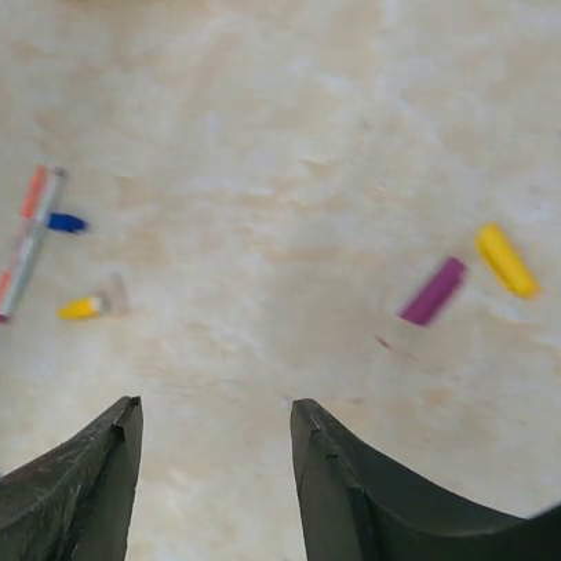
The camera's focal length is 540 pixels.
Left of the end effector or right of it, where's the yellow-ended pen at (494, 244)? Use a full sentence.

With the gripper as reference, the yellow-ended pen at (494, 244) sits to the right.

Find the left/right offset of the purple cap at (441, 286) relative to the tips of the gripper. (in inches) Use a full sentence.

The side offset from the fingertips to the purple cap at (441, 286) works out to 4.5 in right.

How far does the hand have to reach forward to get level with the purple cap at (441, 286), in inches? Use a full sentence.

Looking down the gripper's axis, the fingertips are behind the purple cap at (441, 286) by 4.8 in.

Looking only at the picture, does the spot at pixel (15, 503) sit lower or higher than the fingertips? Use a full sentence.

The spot at pixel (15, 503) is lower in the picture.

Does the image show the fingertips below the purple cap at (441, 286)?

Yes.

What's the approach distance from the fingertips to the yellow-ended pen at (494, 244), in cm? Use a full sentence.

Depth-wise, along the approach, the yellow-ended pen at (494, 244) lies in front of the fingers by 13.2 cm.

